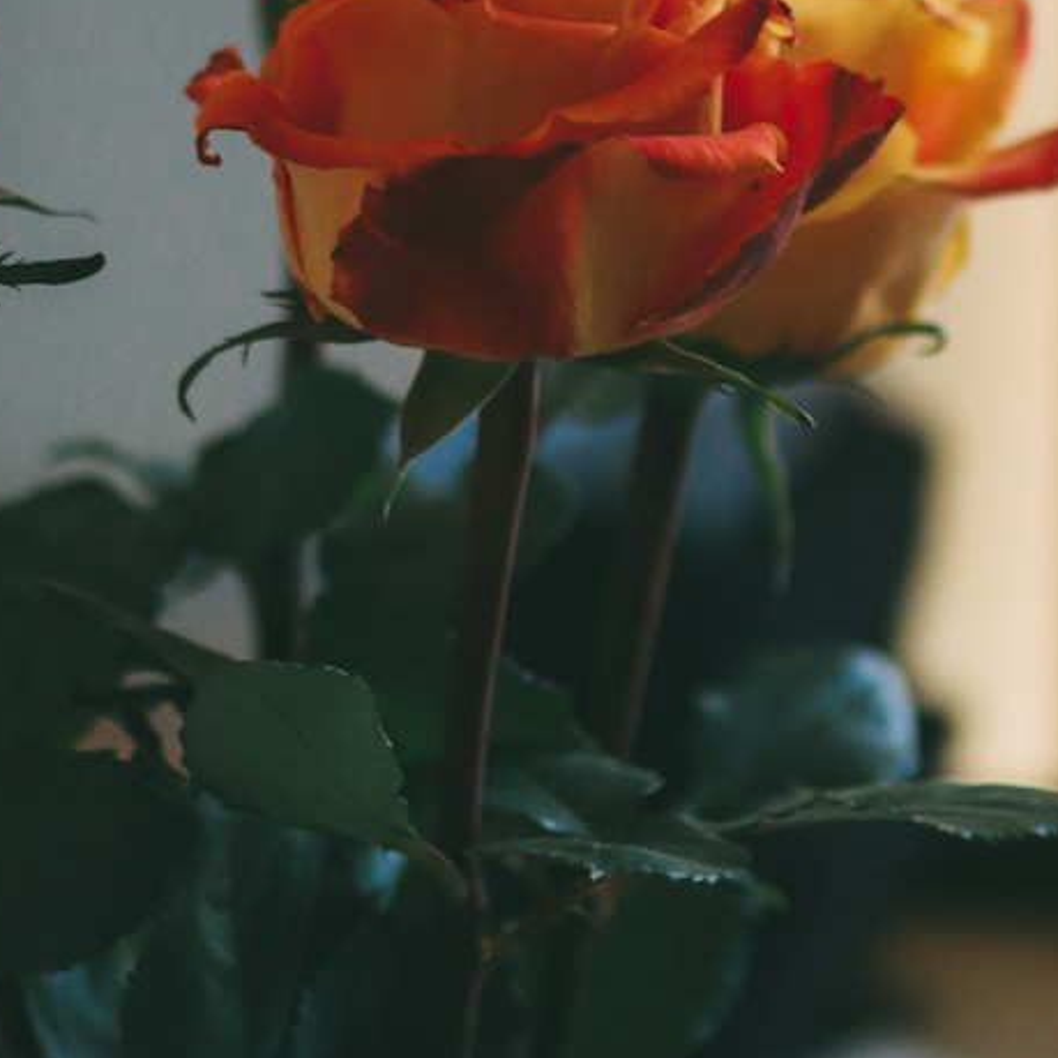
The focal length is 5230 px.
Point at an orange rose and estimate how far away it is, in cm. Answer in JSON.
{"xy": [531, 114], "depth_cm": 53.1}
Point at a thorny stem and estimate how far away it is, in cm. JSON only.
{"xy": [471, 754], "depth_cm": 57.9}
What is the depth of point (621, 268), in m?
0.531
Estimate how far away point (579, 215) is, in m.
0.527
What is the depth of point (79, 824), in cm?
57.6
